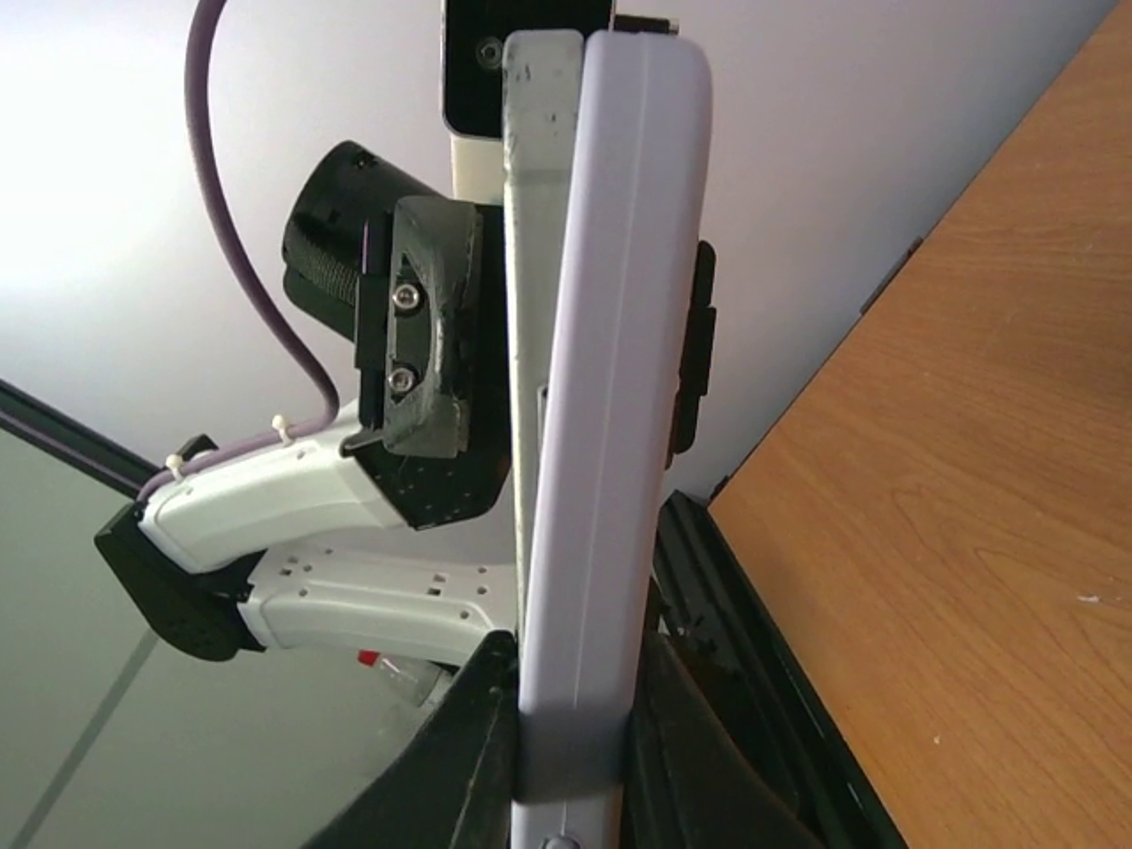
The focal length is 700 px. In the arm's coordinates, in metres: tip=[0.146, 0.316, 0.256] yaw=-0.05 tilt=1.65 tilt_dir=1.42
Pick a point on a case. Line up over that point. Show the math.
Case: pixel (619, 354)
Spot straight below the gripper: below the image
Error right in the image ≈ 0.038 m
Error up in the image ≈ -0.008 m (measured parallel to the ground, though from here the point appears above the landing spot)
Image right, in the arm's axes = (cos(yaw), sin(yaw)) = (cos(-0.05), sin(-0.05)) = (0.999, -0.050)
Image up, in the arm's axes = (-sin(yaw), cos(yaw)) = (0.050, 0.999)
Move = error right × image right + error up × image up = 0.038 × (0.999, -0.050) + (-0.008) × (0.050, 0.999) = (0.038, -0.010) m
Goal = tip + move = (0.146, 0.316) + (0.038, -0.010) = (0.184, 0.306) m
Length of the move = √(0.038² + (-0.010)²) = 0.039 m
Lined up before moving (within 0.02 m)? 0.039 ≥ 0.02, so no
